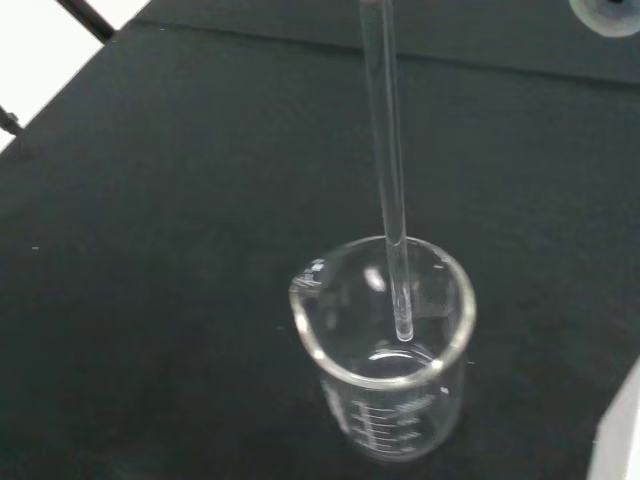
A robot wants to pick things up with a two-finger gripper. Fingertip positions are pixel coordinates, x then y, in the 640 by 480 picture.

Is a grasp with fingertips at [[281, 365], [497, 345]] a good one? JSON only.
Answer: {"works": true}

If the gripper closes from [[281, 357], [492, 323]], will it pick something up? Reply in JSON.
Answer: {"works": true}

